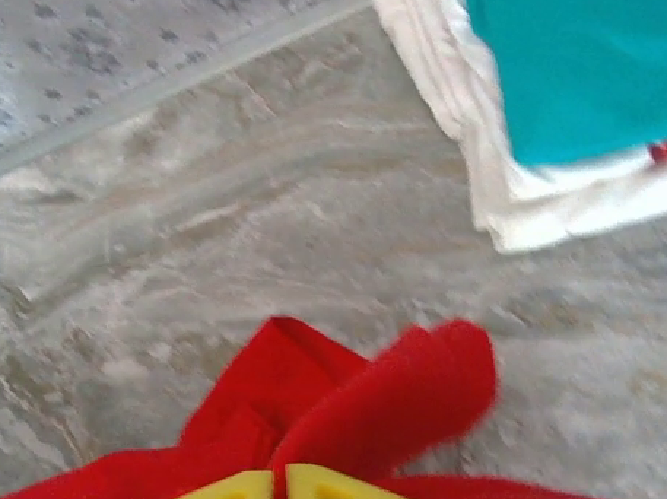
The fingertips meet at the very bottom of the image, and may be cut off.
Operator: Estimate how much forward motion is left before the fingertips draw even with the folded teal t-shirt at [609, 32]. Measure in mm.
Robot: 199 mm
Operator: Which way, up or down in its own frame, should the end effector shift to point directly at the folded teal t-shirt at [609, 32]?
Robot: Up
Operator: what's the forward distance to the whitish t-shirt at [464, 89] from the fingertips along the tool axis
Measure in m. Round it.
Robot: 0.24 m
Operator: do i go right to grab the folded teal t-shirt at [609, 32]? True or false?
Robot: True
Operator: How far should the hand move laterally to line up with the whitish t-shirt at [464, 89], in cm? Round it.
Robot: 10 cm to the right
